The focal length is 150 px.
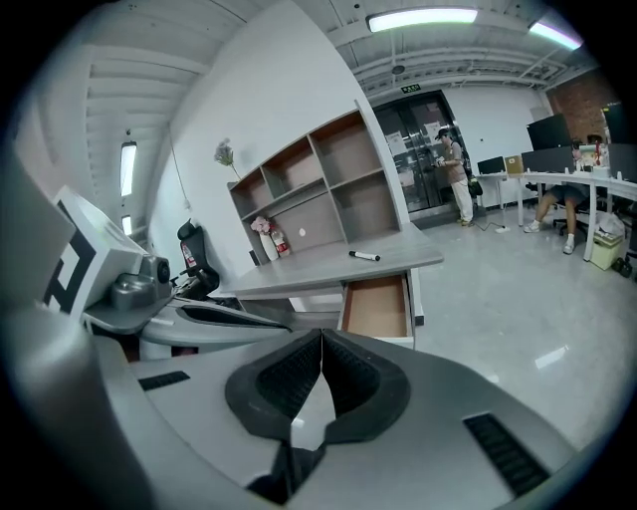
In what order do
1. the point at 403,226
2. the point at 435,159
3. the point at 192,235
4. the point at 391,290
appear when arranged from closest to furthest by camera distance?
the point at 391,290
the point at 403,226
the point at 192,235
the point at 435,159

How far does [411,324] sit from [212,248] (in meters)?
1.830

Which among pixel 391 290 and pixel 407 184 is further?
pixel 407 184

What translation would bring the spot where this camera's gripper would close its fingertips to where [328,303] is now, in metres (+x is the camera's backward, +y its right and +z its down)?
(-0.982, 0.065, 0.299)

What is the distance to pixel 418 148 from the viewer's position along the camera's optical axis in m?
2.423

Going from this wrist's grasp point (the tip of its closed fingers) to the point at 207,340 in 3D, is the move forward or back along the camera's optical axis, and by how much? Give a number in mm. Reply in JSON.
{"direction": "back", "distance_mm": 43}

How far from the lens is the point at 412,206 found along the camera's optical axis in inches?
112.71

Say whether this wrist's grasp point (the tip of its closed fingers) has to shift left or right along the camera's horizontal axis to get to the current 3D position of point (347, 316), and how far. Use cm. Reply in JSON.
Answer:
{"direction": "right", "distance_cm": 9.0}

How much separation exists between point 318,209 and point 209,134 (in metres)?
1.244

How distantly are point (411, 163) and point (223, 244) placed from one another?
362.0 centimetres

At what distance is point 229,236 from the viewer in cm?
125.6

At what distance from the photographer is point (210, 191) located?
1.144 metres

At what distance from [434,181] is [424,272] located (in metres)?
2.402

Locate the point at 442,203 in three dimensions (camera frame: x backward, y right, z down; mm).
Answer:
(-2549, 2534, -1097)

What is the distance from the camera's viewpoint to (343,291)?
0.477 meters

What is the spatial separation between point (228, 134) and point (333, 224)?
108.4cm

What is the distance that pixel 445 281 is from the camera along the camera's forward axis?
3.706 ft

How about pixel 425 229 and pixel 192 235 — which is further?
pixel 425 229

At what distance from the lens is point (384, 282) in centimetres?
48.8

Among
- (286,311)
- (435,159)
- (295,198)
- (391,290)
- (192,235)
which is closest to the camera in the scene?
(391,290)

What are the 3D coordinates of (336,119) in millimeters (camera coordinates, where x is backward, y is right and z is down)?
(-513, 68, -590)

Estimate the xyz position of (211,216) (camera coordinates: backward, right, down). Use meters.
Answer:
(-1.259, -1.076, -0.387)

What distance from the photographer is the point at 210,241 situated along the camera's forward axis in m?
1.414

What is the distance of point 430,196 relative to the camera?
263.7cm

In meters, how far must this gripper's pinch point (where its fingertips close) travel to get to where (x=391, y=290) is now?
0.423

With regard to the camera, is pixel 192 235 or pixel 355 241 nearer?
pixel 355 241

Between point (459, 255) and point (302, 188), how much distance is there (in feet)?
5.951
